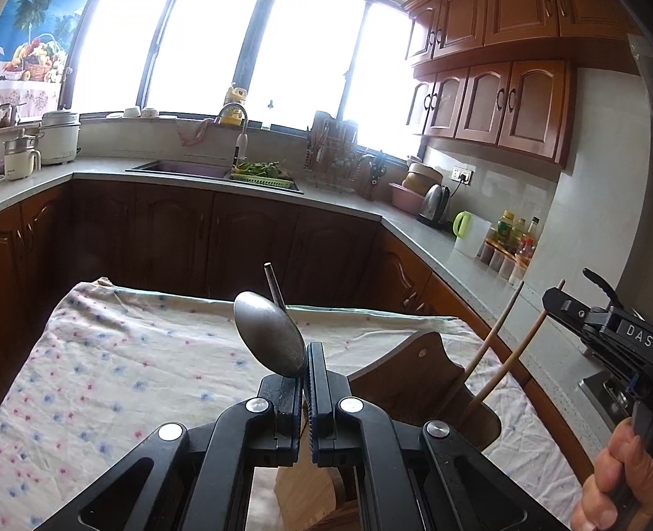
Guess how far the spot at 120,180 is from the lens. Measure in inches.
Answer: 35.3 in
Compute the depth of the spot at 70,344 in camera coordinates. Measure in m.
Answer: 0.237 m
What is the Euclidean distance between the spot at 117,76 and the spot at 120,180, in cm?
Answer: 112.5 cm
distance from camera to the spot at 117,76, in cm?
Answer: 117.5 cm
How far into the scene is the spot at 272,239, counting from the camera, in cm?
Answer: 116.7 cm
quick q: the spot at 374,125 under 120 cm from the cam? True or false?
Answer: false
